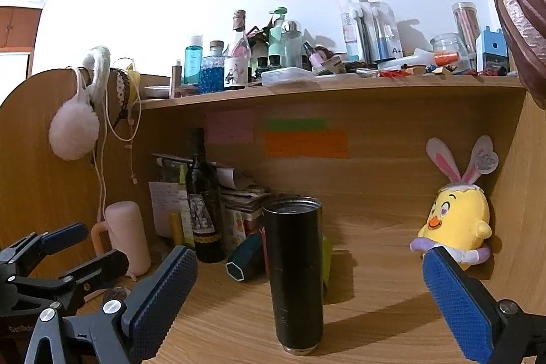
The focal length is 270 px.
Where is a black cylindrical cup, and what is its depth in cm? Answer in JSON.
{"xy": [293, 218], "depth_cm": 26.2}
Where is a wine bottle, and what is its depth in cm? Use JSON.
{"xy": [201, 181], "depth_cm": 53.1}
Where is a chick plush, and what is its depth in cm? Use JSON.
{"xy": [457, 224], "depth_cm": 42.3}
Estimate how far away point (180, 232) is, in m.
0.591
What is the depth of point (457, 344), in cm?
27.9
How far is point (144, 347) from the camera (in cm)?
6.0
